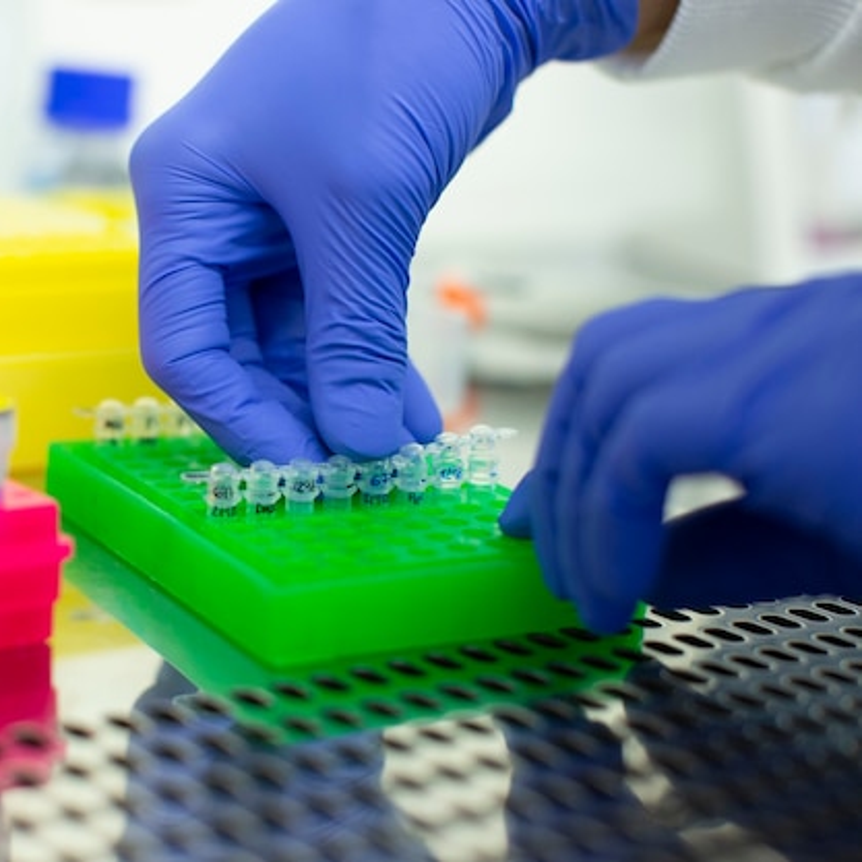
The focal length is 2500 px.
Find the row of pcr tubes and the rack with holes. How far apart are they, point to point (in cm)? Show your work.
Row of pcr tubes: pixel (358, 476), depth ≈ 59.1 cm
Rack with holes: pixel (309, 557), depth ≈ 54.9 cm
Difference across the image ≈ 2.2 cm
Depth difference = 59.1 - 54.9 = 4.2 cm
Distance = √(difference across the image² + depth difference²) = √(2.2² + 4.2²) = 4.7 cm
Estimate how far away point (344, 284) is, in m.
0.617
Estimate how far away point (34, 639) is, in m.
0.547
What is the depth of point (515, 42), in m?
0.656
